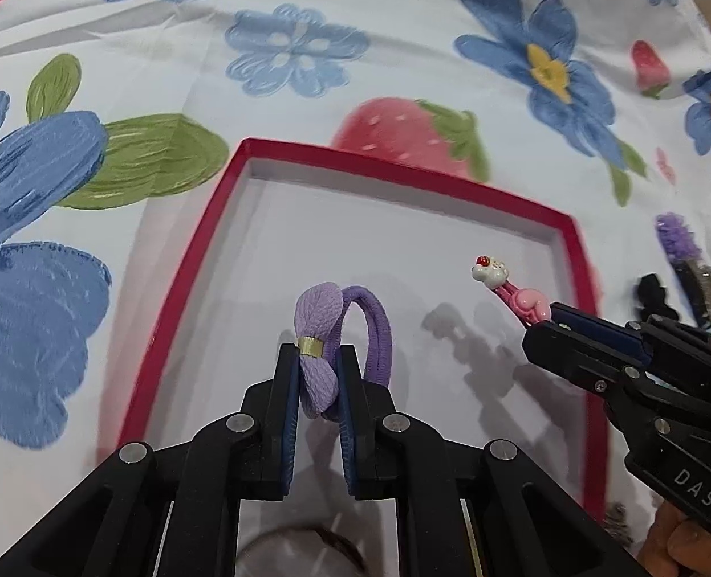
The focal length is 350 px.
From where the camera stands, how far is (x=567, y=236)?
20.1cm

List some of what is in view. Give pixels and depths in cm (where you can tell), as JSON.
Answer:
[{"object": "bow", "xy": [332, 336], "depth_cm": 12.7}, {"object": "shallow red-rimmed box", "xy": [190, 276], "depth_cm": 14.3}, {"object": "purple clip", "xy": [680, 240]}]

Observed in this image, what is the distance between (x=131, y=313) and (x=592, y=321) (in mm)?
206

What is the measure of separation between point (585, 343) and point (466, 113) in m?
0.20

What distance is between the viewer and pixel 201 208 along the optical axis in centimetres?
17.2

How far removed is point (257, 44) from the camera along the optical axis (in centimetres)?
21.8

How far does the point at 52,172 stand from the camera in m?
0.14

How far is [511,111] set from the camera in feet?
0.86

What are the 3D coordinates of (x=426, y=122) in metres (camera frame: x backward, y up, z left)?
(-0.225, 0.115, -0.052)

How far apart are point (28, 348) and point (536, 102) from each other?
1.445 feet

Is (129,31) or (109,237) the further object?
(129,31)

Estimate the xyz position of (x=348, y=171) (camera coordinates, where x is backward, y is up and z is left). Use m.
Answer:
(-0.194, 0.067, 0.003)

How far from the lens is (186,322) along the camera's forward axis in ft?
0.47

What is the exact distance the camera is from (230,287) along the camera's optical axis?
0.16m

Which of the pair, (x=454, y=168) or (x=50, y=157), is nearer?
(x=50, y=157)

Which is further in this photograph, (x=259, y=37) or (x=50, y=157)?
(x=259, y=37)

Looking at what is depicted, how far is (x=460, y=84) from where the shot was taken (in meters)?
0.25
